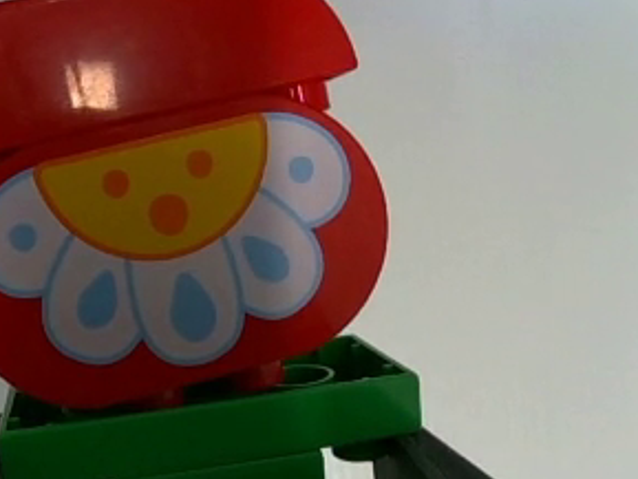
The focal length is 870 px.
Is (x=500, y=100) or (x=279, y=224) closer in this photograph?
(x=279, y=224)

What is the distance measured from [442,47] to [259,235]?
232mm

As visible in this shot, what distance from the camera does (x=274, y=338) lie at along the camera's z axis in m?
0.124

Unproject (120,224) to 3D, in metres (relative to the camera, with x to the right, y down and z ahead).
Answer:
(-0.027, -0.002, 0.118)

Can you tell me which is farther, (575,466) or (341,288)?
(575,466)

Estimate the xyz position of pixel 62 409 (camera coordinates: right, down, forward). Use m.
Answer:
(-0.039, 0.026, 0.127)

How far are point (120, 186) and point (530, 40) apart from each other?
259 mm

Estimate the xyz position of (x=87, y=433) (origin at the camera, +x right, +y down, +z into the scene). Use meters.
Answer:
(-0.033, 0.028, 0.119)

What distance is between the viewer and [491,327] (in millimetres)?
327

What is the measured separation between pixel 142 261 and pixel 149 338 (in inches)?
0.43

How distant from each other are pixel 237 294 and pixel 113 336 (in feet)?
0.060

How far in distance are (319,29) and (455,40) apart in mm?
224

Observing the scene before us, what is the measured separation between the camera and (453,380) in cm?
32.1

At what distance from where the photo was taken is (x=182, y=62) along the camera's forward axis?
11.9 centimetres

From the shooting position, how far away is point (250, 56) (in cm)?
12.1

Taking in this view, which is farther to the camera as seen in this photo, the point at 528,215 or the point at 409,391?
the point at 528,215

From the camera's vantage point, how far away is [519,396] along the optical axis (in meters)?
0.326

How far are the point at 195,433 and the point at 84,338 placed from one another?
0.069 feet

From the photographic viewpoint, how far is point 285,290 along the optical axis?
0.406 feet

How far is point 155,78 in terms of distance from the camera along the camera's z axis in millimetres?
118

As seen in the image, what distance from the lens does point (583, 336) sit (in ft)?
1.096
